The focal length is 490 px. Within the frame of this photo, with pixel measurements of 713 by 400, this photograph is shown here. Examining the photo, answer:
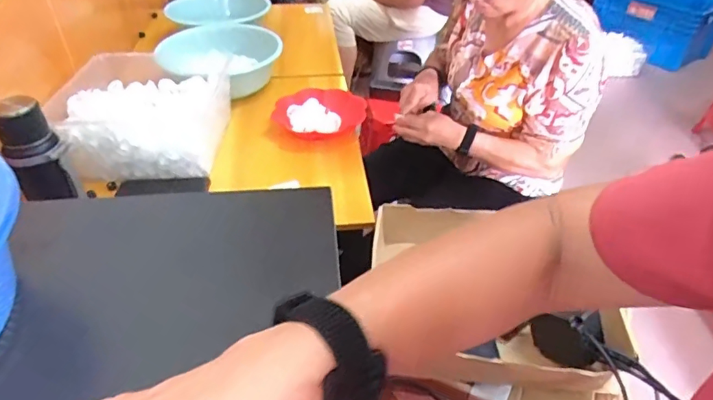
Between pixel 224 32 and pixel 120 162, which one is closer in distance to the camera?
pixel 120 162

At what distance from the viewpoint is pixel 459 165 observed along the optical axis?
112.0cm

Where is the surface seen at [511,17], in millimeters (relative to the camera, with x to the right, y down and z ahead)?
(305, -360, 970)

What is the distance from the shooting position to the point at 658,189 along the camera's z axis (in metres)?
0.248

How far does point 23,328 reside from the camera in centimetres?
50.2

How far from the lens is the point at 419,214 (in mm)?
822

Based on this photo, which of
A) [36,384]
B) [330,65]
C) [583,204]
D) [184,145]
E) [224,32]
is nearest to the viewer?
[583,204]

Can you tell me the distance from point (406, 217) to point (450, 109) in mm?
461

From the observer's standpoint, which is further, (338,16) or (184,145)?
(338,16)

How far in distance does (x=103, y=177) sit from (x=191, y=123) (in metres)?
0.209

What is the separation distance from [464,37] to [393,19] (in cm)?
98.4

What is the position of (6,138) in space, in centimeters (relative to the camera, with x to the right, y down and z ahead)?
(-51.5, -9.0, 72.6)

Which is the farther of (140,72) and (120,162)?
(140,72)

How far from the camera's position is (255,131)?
1210 mm

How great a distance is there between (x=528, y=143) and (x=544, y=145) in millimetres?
39

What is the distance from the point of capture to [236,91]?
1.171 meters

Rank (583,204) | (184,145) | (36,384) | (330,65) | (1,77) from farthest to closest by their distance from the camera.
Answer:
(330,65), (1,77), (184,145), (36,384), (583,204)

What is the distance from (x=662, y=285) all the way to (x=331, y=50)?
1.650m

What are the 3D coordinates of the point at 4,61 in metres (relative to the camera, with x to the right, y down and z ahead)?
(-0.712, -0.281, 0.997)

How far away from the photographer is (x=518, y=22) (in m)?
0.982

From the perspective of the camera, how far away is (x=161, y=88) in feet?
3.606

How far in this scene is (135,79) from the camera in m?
1.105

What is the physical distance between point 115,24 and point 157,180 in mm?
806
